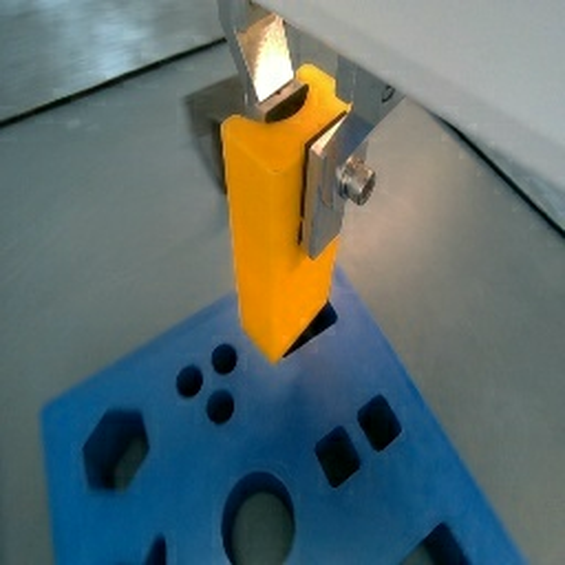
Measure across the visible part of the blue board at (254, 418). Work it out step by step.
True size ≈ 25.8 cm
Edges: (43, 418), (433, 418)
Apparent size = 433 - 43 = 390 px
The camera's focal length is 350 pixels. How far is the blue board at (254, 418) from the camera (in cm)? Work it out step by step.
Depth = focal length × true size / apparent size = 350 × 25.8 / 390 = 23.2 cm
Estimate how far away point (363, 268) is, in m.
0.340
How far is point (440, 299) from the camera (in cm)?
32.3
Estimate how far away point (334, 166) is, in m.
0.115
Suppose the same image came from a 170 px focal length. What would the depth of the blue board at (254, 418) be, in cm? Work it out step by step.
Depth = focal length × true size / apparent size = 170 × 25.8 / 390 = 11.2 cm
